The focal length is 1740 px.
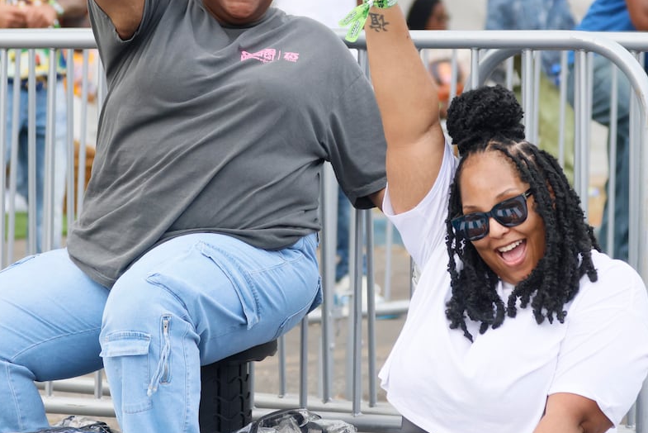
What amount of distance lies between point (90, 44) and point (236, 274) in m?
0.96

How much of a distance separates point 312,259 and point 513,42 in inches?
29.6

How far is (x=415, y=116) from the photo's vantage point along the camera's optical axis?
3880 millimetres

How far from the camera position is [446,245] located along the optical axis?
3.81 meters

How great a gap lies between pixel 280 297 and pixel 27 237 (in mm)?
1137

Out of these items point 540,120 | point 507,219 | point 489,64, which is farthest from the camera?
point 540,120

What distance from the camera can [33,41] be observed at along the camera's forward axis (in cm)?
471

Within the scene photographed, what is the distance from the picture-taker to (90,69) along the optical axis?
212 inches

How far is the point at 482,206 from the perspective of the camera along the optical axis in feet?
12.1

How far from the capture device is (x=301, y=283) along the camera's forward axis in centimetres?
418

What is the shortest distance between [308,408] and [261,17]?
1038 mm

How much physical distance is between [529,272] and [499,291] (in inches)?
3.2

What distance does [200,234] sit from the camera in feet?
13.4

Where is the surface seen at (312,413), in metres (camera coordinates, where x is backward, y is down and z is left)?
(-4.14, 0.47, 0.03)

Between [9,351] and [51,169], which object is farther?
[51,169]

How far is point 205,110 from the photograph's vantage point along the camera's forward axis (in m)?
4.15

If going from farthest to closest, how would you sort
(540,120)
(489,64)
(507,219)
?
(540,120)
(489,64)
(507,219)

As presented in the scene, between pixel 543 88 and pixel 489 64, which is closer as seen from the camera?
pixel 489 64

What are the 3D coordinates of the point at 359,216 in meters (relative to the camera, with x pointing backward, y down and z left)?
(-4.52, 0.00, -0.09)

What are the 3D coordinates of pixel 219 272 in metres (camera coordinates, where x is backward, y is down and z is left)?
(-3.97, 0.13, 0.24)

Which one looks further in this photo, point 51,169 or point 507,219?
point 51,169

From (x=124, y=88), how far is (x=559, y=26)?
5.00m

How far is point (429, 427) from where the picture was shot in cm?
370
